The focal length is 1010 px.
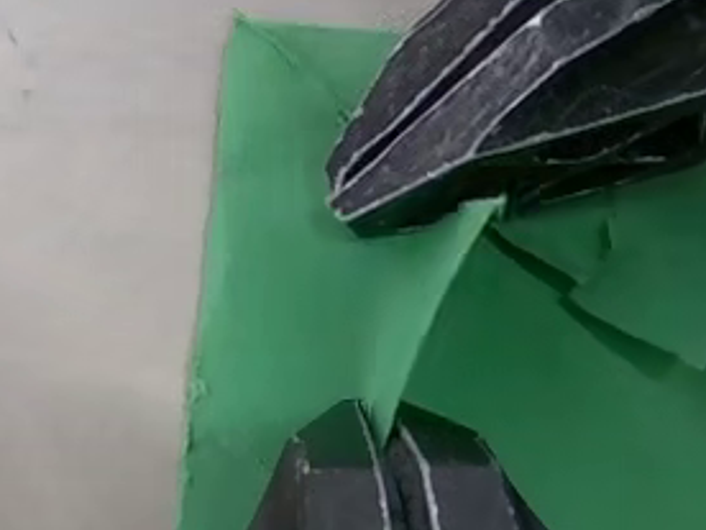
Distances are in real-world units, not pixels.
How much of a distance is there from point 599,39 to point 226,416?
5.1 centimetres

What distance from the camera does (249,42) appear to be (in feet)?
0.421

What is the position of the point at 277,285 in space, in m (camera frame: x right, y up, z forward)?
(-0.008, -0.002, 0.106)

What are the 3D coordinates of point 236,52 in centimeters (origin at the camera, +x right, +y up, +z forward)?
(-1.4, 2.6, 12.7)

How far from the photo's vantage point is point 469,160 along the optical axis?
0.341 feet

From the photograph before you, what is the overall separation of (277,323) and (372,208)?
17 mm

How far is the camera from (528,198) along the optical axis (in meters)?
0.121

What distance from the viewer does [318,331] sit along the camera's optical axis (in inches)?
4.02

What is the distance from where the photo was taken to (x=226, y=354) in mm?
102

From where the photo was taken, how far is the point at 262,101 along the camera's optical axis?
0.398 ft

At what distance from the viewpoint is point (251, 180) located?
114 mm

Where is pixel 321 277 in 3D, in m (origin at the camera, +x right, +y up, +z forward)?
(-0.003, -0.001, 0.106)

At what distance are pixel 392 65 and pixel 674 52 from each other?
0.031 m

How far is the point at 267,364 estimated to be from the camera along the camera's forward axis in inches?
3.97

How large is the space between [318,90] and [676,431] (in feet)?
0.186

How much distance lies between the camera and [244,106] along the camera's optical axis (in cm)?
12.1
